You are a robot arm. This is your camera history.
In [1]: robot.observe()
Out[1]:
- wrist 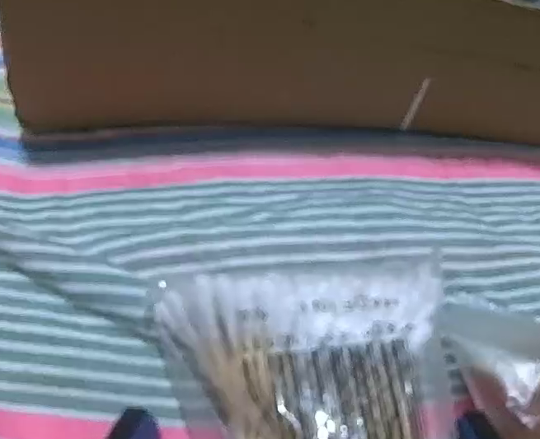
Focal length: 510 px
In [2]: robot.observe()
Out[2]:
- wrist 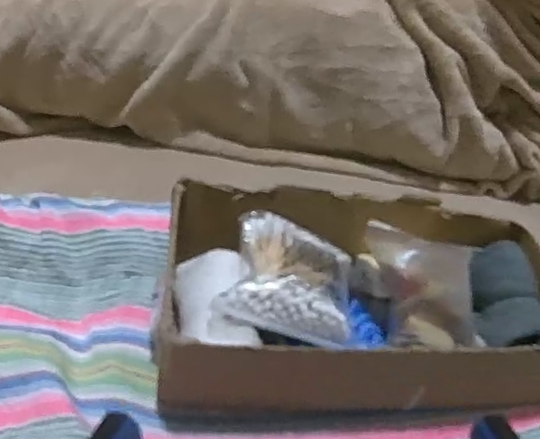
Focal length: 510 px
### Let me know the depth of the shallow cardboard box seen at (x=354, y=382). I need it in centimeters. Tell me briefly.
The depth is 24.5 cm.

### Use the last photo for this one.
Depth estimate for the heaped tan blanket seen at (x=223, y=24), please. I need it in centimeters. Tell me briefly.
That's 46.7 cm.

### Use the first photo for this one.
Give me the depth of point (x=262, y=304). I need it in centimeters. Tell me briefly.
It's roughly 10.6 cm from the lens.

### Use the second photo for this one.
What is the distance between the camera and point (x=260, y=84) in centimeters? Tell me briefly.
That's 48.5 cm.

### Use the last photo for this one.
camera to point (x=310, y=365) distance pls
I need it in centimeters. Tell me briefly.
23.0 cm or so.

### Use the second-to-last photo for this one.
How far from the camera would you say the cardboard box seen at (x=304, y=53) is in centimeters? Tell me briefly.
15.5 cm.

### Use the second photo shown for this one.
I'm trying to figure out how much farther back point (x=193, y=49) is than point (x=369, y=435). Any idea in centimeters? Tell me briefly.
by 20.1 cm

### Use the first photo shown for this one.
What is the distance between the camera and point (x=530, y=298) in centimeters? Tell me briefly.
Point (x=530, y=298) sits about 14.9 cm away.

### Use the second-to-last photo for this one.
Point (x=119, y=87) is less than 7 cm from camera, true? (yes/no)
no

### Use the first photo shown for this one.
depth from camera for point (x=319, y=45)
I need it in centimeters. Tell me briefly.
It's about 15.2 cm away.

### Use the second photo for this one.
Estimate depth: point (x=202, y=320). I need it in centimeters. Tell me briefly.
The depth is 25.6 cm.

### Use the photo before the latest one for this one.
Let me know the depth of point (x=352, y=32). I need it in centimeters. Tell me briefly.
Depth: 14.8 cm.

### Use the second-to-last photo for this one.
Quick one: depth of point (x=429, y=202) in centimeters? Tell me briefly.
The depth is 16.7 cm.

